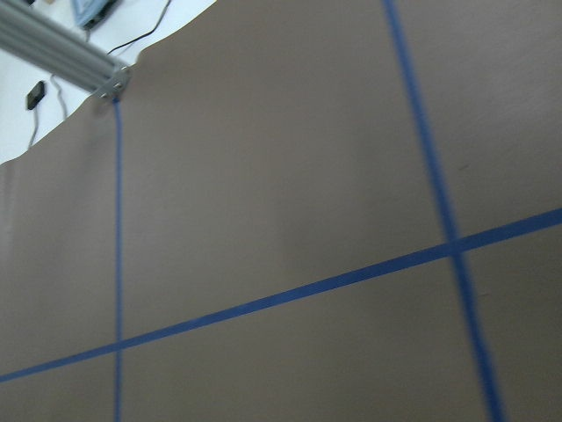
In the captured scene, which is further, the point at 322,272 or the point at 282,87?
the point at 282,87

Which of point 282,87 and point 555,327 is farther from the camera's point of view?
point 282,87

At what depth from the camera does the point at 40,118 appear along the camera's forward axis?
3.073 ft

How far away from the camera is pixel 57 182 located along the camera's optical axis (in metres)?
0.623

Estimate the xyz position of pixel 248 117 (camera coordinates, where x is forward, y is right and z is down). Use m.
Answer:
(0.449, -0.037, -0.102)

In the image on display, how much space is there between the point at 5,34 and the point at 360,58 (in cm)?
44.3

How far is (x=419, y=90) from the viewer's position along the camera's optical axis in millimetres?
350

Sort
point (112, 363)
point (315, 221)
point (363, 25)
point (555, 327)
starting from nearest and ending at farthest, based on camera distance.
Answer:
1. point (555, 327)
2. point (315, 221)
3. point (363, 25)
4. point (112, 363)

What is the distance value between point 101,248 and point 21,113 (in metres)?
0.689

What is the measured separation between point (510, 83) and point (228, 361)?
0.339 metres

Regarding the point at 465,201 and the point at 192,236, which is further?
the point at 192,236

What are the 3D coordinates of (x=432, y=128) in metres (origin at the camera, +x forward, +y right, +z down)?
(0.336, 0.125, -0.067)

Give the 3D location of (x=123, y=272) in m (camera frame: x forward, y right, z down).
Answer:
(0.493, -0.192, 0.076)

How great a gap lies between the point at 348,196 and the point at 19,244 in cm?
55.1

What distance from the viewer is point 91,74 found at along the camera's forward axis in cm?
58.9

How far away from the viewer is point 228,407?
372 mm

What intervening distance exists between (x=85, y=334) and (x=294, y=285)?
0.985 ft

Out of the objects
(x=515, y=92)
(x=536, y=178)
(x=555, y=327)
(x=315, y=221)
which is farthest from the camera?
(x=315, y=221)

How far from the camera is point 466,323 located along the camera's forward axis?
0.946ft

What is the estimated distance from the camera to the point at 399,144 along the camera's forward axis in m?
0.348

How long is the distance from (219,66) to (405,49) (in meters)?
0.227

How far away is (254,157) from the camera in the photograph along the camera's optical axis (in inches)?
16.90

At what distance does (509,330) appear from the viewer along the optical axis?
27.4 centimetres
